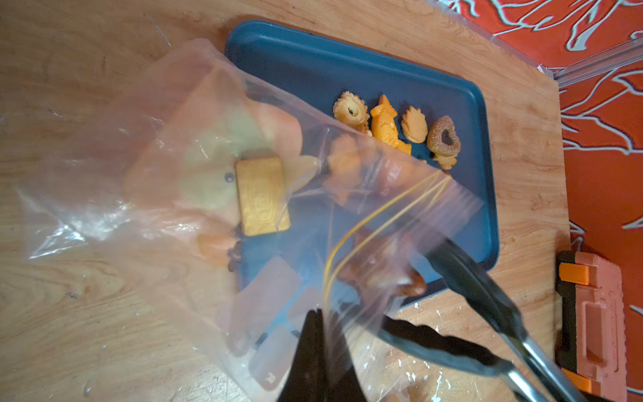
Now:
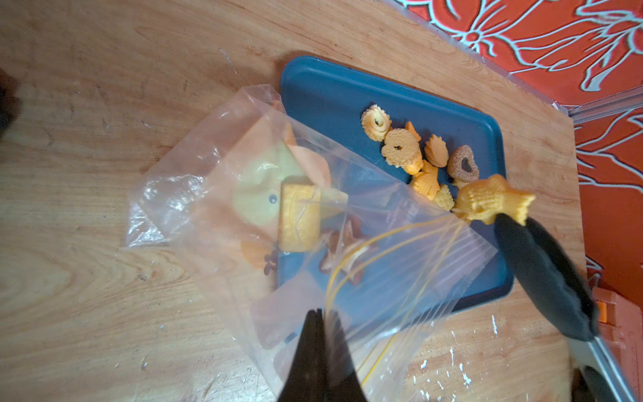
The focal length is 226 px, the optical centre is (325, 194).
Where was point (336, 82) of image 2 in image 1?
[296, 51]
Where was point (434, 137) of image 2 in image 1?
[412, 109]
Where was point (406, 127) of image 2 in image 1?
[380, 102]
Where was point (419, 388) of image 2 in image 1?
[405, 370]
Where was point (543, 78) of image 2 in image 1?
[527, 39]
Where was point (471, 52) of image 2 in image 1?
[451, 13]
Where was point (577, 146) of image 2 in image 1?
[562, 110]
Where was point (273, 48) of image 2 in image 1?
[215, 13]
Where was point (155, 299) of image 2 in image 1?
[92, 318]
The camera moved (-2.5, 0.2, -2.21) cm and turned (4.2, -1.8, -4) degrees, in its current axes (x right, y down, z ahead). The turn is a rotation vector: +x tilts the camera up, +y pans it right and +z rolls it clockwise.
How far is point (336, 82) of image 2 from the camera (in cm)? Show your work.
Same point in image 1: (296, 51)
Lens distortion: small, but non-square pixels can throw off triangulation
Depth ≈ 25.4 cm
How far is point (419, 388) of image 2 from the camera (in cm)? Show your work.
Same point in image 1: (405, 370)
Lens distortion: small, but non-square pixels can throw off triangulation
Depth ≈ 26.8 cm
